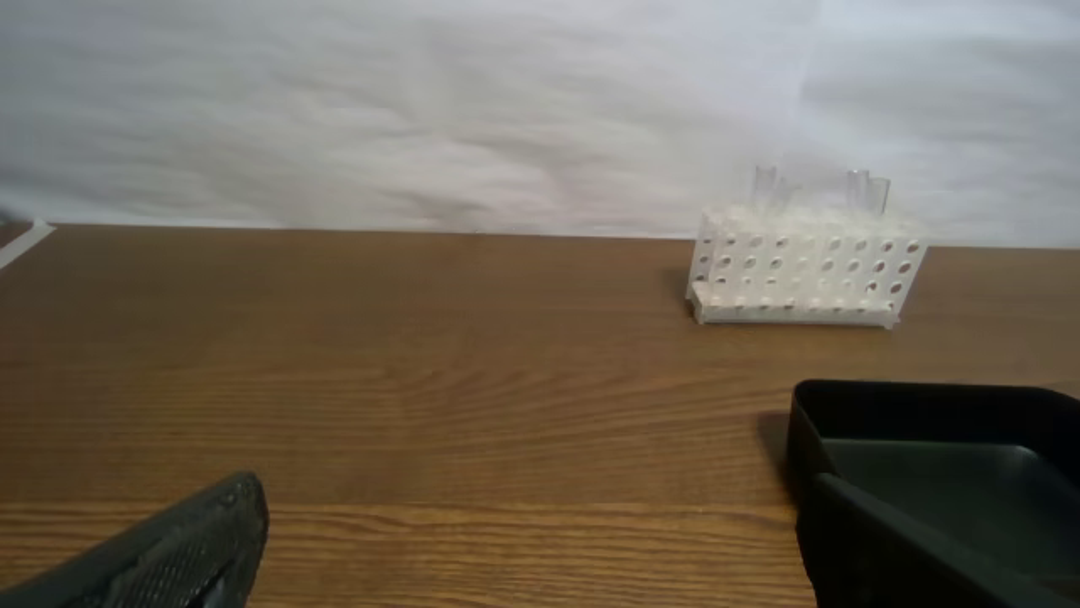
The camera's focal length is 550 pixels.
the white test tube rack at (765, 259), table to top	9.3 cm
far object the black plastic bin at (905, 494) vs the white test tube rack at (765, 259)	the white test tube rack
